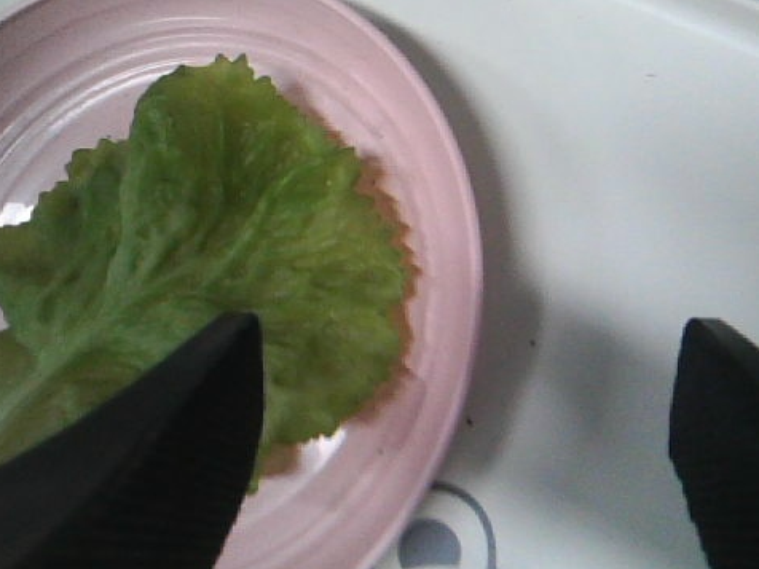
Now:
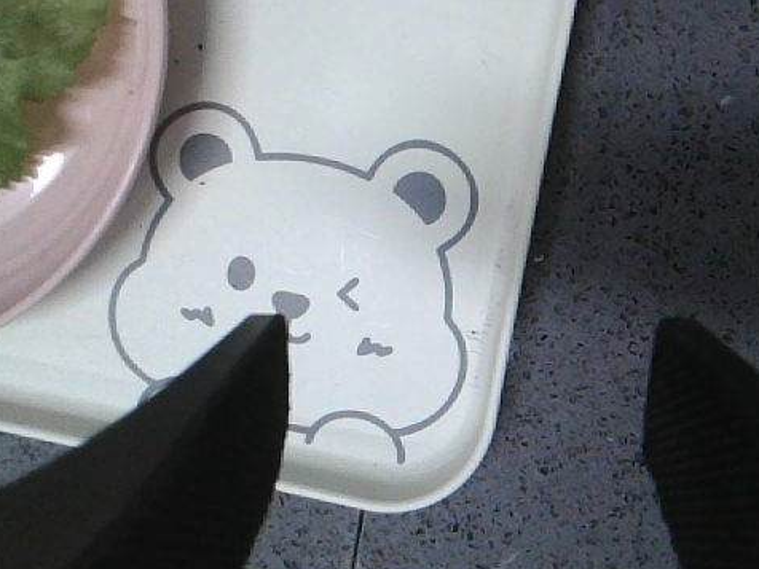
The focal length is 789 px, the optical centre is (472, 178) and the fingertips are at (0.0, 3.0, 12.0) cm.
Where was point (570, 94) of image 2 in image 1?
out of view
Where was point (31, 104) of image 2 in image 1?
[280, 448]
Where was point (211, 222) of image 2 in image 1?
out of view
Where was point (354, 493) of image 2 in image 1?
out of view
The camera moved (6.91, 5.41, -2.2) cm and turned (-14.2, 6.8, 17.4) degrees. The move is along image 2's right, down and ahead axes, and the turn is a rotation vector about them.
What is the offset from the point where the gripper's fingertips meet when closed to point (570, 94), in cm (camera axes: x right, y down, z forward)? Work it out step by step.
Same point in image 1: out of view, so can't triangulate
Estimated depth ≈ 23.8 cm
Right of the camera = (x - centre x) · depth / focal length = (570 - 472) · 23.8 / 789 = 3.0 cm
Down from the camera = (y - centre y) · depth / focal length = (94 - 178) · 23.8 / 789 = -2.5 cm
From the fingertips = (right, down, depth) - fingertips = (3.0, -2.5, 23.8) - (0.0, 3.0, 12.0) = (3.0, -5.5, 11.8) cm
Is that point where the fingertips would close? no
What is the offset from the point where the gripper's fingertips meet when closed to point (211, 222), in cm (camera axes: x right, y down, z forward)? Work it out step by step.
Same point in image 1: out of view, so can't triangulate
Estimated depth ≈ 24.9 cm
Right of the camera = (x - centre x) · depth / focal length = (211 - 472) · 24.9 / 789 = -8.2 cm
Down from the camera = (y - centre y) · depth / focal length = (222 - 178) · 24.9 / 789 = 1.4 cm
From the fingertips = (right, down, depth) - fingertips = (-8.2, 1.4, 24.9) - (0.0, 3.0, 12.0) = (-8.2, -1.6, 12.9) cm
Is that point where the fingertips would close? no
